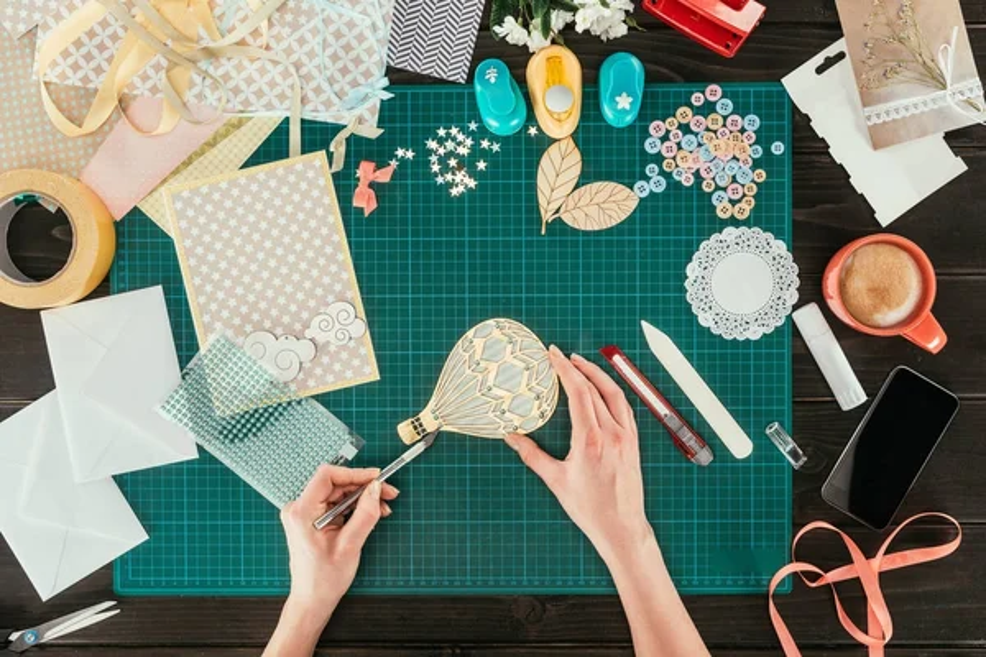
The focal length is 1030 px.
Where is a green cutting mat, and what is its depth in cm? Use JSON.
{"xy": [472, 286], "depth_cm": 90.5}
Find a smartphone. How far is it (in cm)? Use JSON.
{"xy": [889, 447], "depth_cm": 89.6}
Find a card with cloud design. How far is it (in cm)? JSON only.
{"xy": [275, 271], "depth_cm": 89.9}
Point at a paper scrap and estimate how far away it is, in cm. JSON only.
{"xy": [143, 155], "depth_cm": 89.3}
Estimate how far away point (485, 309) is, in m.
0.904
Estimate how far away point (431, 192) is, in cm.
90.4
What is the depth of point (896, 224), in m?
0.901
